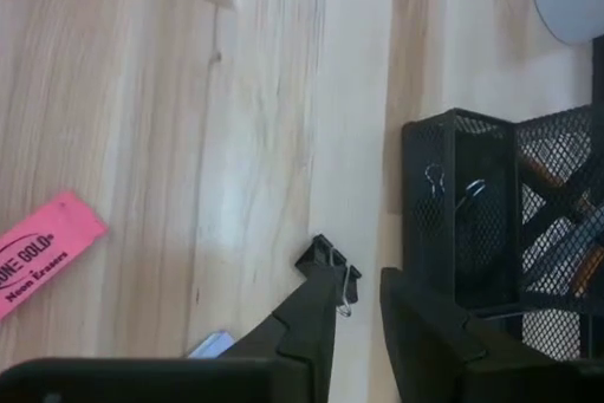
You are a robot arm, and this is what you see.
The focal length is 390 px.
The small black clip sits 18.6 centimeters from the camera.
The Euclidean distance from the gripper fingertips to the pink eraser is 11.5 centimeters.
